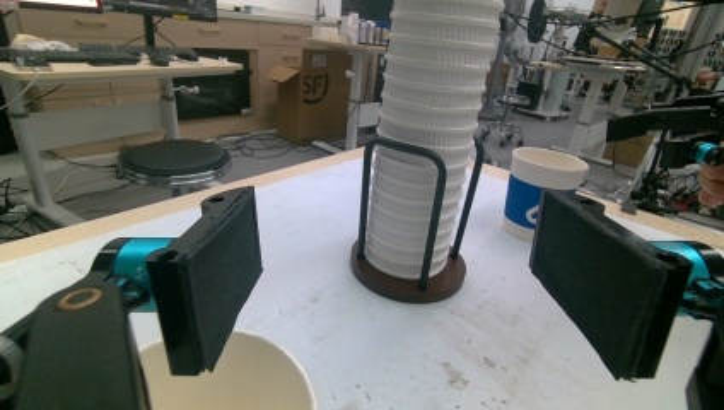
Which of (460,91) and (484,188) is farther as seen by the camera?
(484,188)

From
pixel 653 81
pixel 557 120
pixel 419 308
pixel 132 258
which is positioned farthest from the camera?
pixel 557 120

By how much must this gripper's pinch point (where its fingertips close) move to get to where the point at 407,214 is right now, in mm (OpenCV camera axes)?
(26, 0, 180)

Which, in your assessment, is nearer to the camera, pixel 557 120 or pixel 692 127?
pixel 692 127

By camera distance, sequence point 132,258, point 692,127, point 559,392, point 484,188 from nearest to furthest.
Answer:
point 132,258 → point 559,392 → point 692,127 → point 484,188

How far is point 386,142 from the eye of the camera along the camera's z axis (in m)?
0.277

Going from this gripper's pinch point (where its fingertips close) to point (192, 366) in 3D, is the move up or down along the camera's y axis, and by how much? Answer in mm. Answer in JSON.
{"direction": "down", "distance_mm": 24}

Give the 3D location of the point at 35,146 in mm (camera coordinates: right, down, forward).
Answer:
(-1225, -220, 1375)

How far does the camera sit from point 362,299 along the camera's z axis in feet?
1.009

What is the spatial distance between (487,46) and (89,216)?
183.4 cm

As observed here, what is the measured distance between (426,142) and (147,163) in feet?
3.444

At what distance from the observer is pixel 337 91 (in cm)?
267.5

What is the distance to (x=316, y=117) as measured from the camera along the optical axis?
266.9cm

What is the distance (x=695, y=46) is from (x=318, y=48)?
1.943 meters

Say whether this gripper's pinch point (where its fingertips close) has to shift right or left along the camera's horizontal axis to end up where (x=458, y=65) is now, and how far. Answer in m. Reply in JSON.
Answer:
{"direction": "right", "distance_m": 0.054}

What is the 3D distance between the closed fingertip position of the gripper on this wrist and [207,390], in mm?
99

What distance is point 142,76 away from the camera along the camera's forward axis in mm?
1251

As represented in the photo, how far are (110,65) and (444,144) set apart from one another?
142.3 centimetres

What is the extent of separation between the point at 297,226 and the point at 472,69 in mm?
241

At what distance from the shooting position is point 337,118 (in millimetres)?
2771

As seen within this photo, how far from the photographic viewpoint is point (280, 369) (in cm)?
13.6

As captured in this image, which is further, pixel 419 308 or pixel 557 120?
pixel 557 120

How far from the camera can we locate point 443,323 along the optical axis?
0.952 ft

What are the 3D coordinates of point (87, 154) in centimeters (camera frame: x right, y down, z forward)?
(-153.3, -28.1, 205.4)

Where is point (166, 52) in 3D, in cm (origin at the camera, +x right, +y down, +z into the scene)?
(-81.5, -63.6, 153.2)

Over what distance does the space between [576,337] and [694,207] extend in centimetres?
279.9

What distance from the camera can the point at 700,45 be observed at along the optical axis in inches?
56.16
